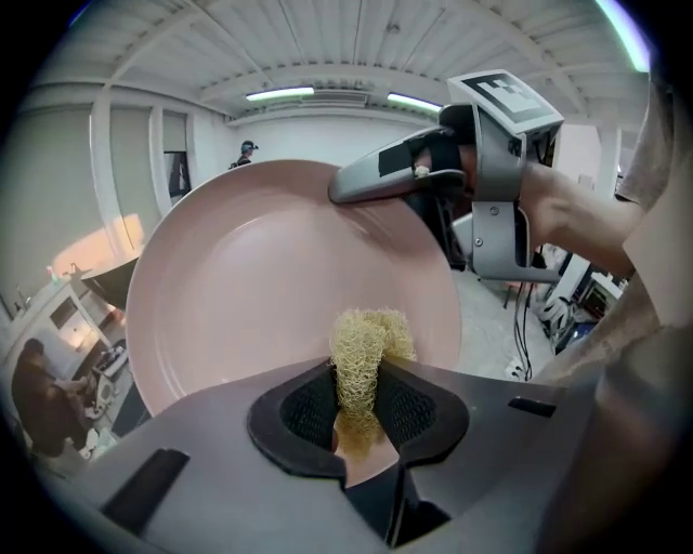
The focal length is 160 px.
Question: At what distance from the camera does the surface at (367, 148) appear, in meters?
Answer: Maybe 3.324 m.

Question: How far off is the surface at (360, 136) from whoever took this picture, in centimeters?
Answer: About 314.9 cm from the camera.

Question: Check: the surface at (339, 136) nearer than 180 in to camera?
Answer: yes

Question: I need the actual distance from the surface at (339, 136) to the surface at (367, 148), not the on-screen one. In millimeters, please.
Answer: Roughly 717 mm.

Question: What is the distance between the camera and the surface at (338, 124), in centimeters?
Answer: Maybe 295.5 cm.

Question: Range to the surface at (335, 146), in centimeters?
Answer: The surface at (335, 146) sits about 325.8 cm away.

